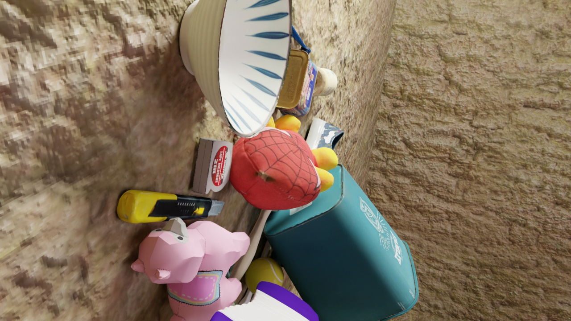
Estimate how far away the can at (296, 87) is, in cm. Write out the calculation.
Endpoints: (305, 51), (289, 114)
Real size ≈ 10.5 cm
Size in pixels = √((305 - 289)² + (114 - 51)²) = 65 px
Focal length ≈ 410 px
Distance from the camera = focal length · real size / size in pixels = 410 · 10.5 / 65 = 66.2 cm
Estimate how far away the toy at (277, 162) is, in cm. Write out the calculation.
Endpoints: (231, 162), (338, 162)
Real size ≈ 14.9 cm
Size in pixels = 338 - 231 = 107 px
Distance from the camera = focal length · real size / size in pixels = 410 · 14.9 / 107 = 57.1 cm
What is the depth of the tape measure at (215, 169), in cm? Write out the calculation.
Endpoints: (214, 139), (206, 194)
Real size ≈ 6.4 cm
Size in pixels = √((214 - 206)² + (194 - 139)²) = 56 px
Distance from the camera = focal length · real size / size in pixels = 410 · 6.4 / 56 = 46.9 cm
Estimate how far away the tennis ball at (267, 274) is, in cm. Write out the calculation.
Endpoints: (244, 275), (283, 275)
Real size ≈ 6.6 cm
Size in pixels = 283 - 244 = 39 px
Distance from the camera = focal length · real size / size in pixels = 410 · 6.6 / 39 = 69.4 cm
